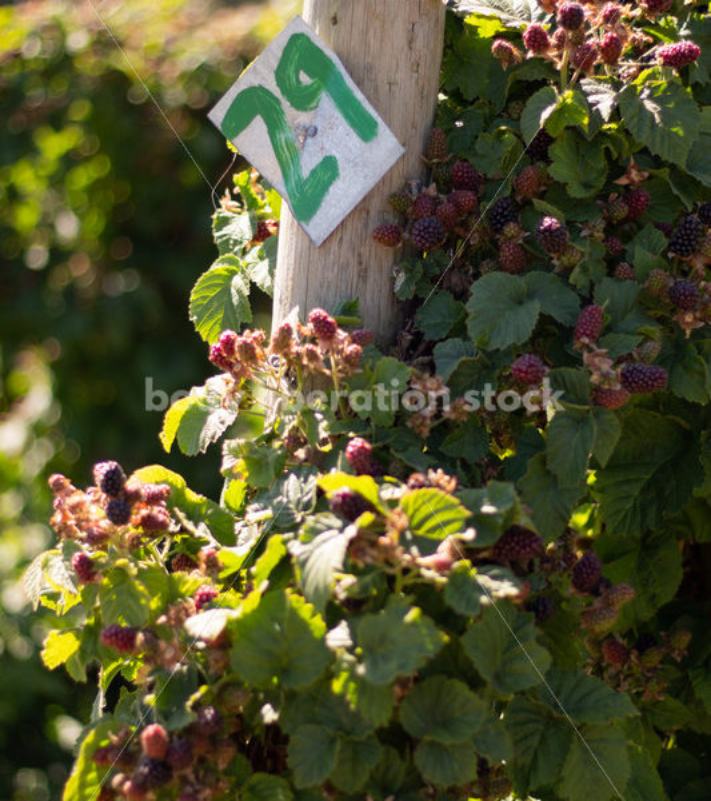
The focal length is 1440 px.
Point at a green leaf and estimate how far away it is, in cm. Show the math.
Position in the image: (647, 473)
Endpoints: (616, 536), (672, 419)
Span in pixels = √((672 - 616)² + (536 - 419)²) = 130 px
Physical span ≈ 7.6 cm
Distance = focal length × physical span / span in pixels = 1440 × 7.6 / 130 = 84.2 cm
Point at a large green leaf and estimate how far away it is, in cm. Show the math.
Position in the image: (279, 642)
Endpoints: (244, 606), (318, 677)
Span in pixels = √((318 - 244)² + (677 - 606)²) = 103 px
Physical span ≈ 5.0 cm
Distance = focal length × physical span / span in pixels = 1440 × 5.0 / 103 = 69.9 cm
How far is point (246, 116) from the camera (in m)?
0.826
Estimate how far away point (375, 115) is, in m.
0.814
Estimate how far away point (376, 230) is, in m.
0.825
